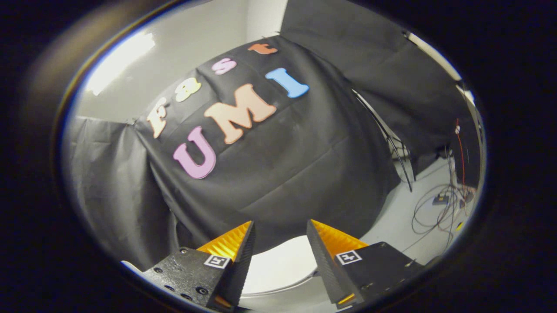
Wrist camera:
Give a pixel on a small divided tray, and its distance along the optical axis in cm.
No small divided tray in view, so I can't say.
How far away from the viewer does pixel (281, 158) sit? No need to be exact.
around 66 cm
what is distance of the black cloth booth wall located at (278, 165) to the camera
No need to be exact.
around 66 cm
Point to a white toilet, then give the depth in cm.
No white toilet in view, so I can't say.
